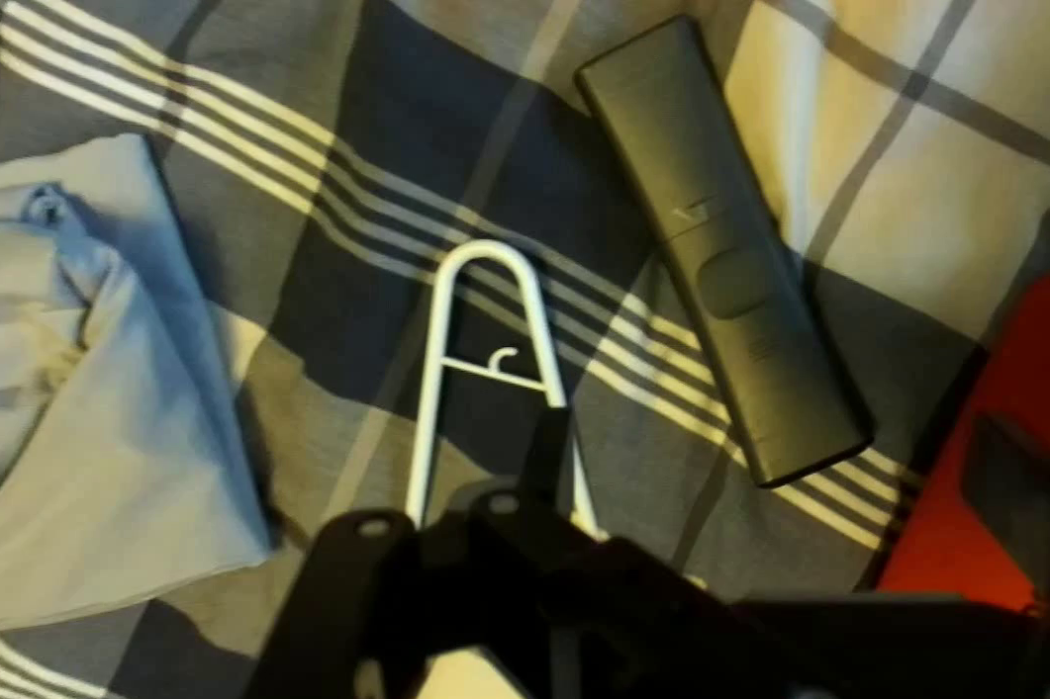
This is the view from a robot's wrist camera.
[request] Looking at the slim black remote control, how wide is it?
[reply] 0.045 metres
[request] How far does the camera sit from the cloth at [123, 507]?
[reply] 0.315 metres
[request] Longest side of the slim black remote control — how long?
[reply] 0.189 metres
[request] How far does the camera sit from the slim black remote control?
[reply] 0.291 metres
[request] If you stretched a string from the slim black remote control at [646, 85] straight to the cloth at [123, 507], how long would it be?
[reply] 0.286 metres
